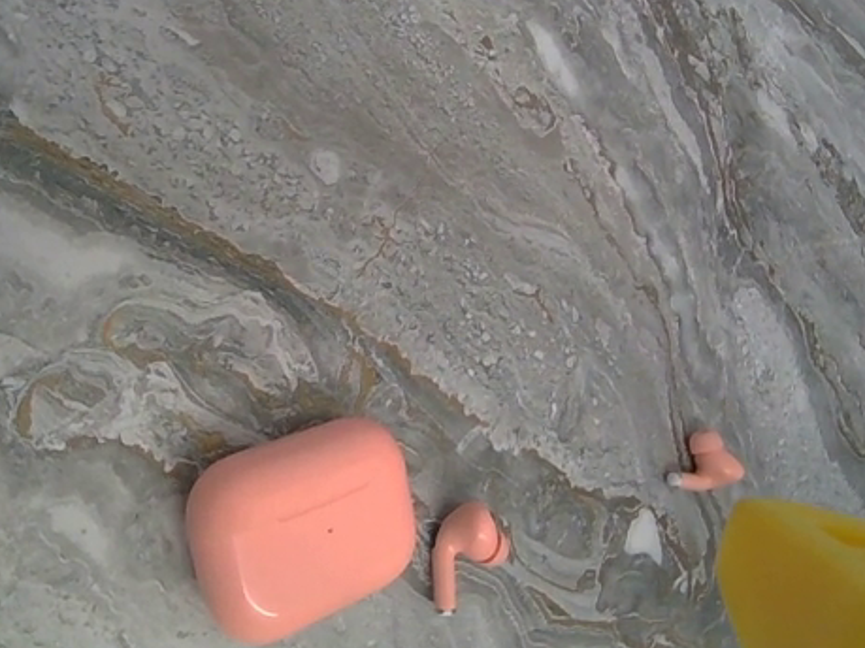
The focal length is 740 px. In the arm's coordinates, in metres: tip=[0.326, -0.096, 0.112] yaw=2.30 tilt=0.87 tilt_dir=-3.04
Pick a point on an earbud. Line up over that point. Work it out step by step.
Earbud: pixel (717, 469)
Spot straight below the gripper: (105, 481)
Offset right in the image ≈ 0.228 m
Offset up in the image ≈ -0.004 m
Image right, in the arm's axes = (cos(yaw), sin(yaw)) = (cos(2.30), sin(2.30)) = (-0.666, 0.746)
Image up, in the arm's axes = (-sin(yaw), cos(yaw)) = (-0.746, -0.666)
Move = offset right × image right + offset up × image up = 0.228 × (-0.666, 0.746) + (-0.004) × (-0.746, -0.666) = (-0.149, 0.173) m
Goal = tip + move = (0.326, -0.096) + (-0.149, 0.173) = (0.177, 0.077) m
Distance to move = √((-0.149)² + 0.173²) = 0.228 m
Lined up to begin with (within 0.02 m)? 0.228 ≥ 0.02, so no
